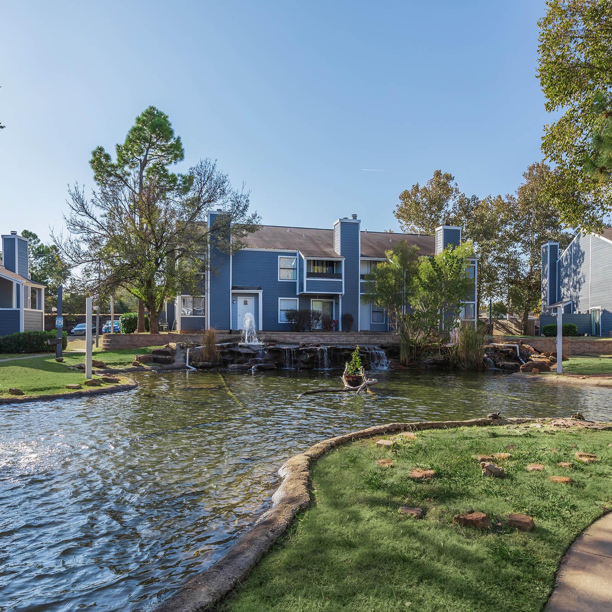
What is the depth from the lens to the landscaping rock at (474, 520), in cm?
365.6
